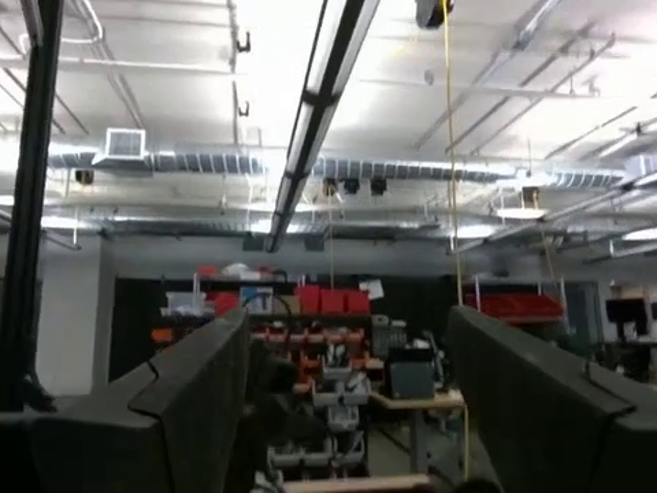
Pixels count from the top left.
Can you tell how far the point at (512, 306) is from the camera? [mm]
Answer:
approximately 4933 mm
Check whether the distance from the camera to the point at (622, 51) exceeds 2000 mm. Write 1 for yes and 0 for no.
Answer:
1
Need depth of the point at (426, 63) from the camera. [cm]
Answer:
approximately 289.6 cm
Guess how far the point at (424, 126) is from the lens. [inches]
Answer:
approximately 142.7 in
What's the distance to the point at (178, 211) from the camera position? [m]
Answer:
approximately 4.574 m
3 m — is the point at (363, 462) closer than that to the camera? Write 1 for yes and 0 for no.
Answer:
1
